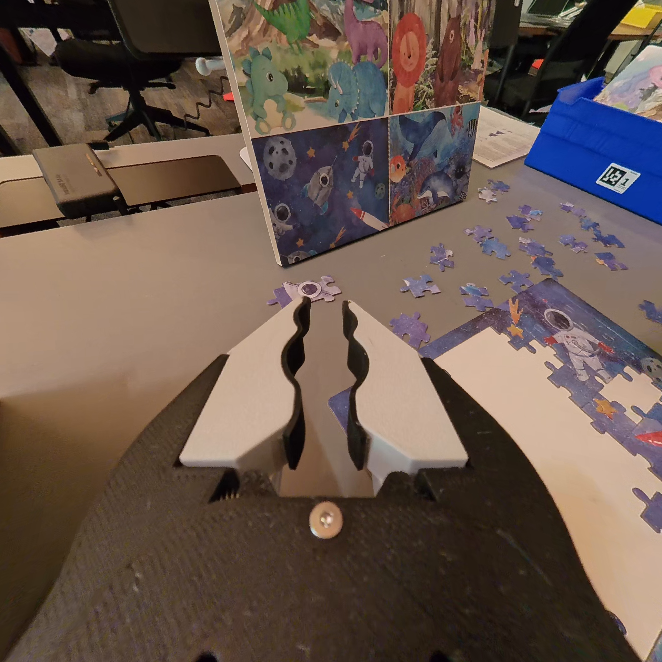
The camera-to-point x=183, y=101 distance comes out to 2324 mm.
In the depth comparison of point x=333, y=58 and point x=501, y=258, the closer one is point x=333, y=58.
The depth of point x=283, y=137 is 233 mm.
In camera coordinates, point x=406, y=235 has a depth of 343 mm.
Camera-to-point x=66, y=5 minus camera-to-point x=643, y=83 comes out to 507 mm.
